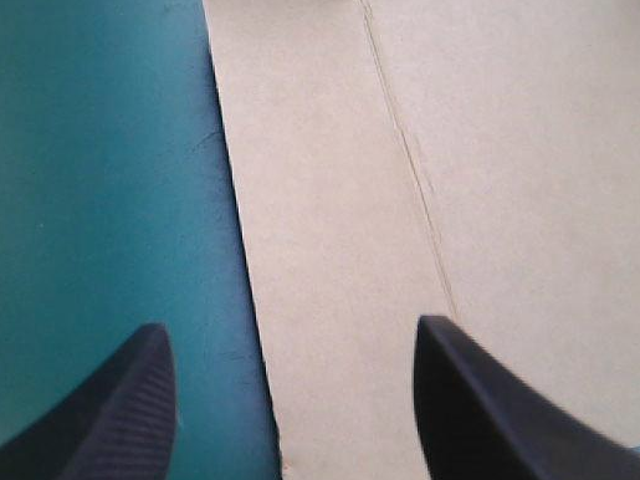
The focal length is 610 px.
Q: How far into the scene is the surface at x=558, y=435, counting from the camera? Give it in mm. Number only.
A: 79
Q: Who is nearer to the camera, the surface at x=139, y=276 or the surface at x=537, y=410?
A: surface at x=537, y=410
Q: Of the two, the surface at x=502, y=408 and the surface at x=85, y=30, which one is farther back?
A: surface at x=85, y=30
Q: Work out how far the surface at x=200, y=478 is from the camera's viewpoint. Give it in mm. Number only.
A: 273
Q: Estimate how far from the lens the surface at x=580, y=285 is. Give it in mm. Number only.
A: 319
